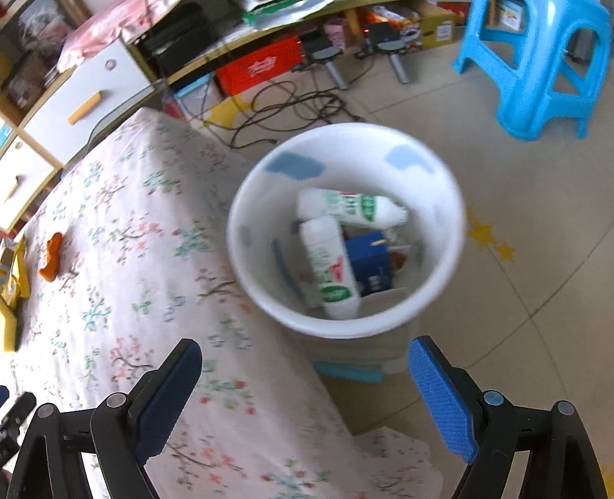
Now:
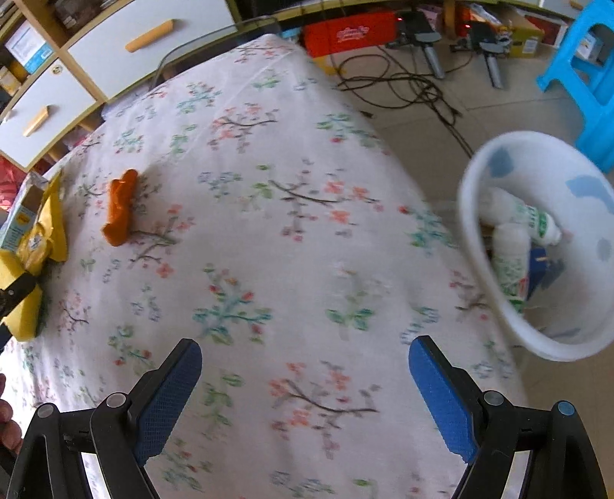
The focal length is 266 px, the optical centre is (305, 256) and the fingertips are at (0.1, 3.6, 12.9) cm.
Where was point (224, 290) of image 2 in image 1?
[93, 299]
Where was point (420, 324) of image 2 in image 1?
[172, 307]
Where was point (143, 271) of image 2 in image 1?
[63, 295]
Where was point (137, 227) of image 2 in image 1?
[61, 268]
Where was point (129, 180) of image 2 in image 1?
[55, 239]
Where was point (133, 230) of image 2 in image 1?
[59, 270]
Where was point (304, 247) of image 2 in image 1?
[125, 268]
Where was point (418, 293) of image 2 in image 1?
[175, 287]
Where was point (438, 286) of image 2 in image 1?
[188, 281]
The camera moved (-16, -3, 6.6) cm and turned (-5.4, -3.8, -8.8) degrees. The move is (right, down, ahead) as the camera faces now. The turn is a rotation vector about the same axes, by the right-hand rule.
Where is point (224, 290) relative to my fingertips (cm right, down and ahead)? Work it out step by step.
Same point in image 1: (93, 299)
Lens distortion: too large to triangulate
Estimated depth ≈ 16.3 cm
Right of the camera ≈ -5.2 cm
Down from the camera ≈ 2.2 cm
Offset = (right, down, depth) − fingertips = (-5.2, 2.2, 16.3) − (0.1, 3.6, 12.9) = (-5.3, -1.4, 3.4) cm
Between the fingers? no
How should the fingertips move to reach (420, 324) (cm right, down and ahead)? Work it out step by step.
Same point in image 1: (172, 307)
Lens distortion: too large to triangulate
Estimated depth ≈ 13.6 cm
Right of the camera ≈ 6.4 cm
Down from the camera ≈ 3.8 cm
Offset = (right, down, depth) − fingertips = (6.4, 3.8, 13.6) − (0.1, 3.6, 12.9) = (6.3, 0.2, 0.7) cm
Between the fingers? no
